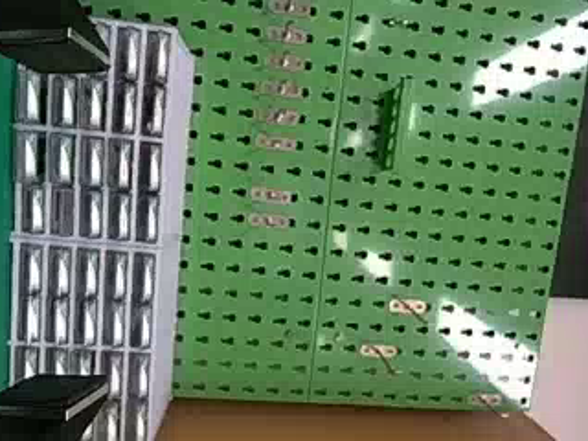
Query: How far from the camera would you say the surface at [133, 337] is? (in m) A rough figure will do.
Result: 0.68 metres
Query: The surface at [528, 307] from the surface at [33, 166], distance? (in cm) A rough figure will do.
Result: 95 centimetres
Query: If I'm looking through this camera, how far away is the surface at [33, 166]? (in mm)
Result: 605 millimetres
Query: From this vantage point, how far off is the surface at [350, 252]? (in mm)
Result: 784 millimetres
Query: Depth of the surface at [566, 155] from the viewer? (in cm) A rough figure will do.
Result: 78 centimetres
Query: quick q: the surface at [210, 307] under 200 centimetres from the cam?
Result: Yes
